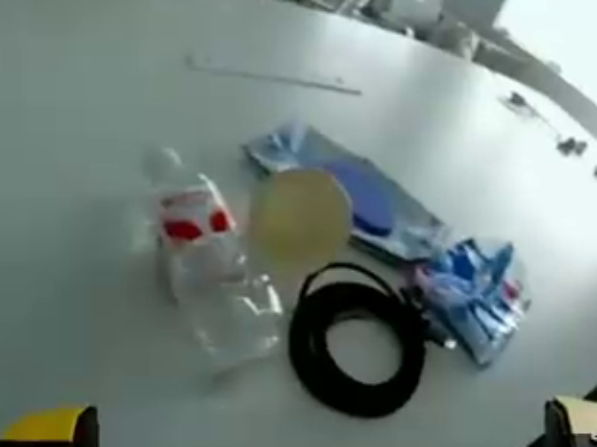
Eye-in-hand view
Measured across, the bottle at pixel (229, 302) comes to 5 centimeters.
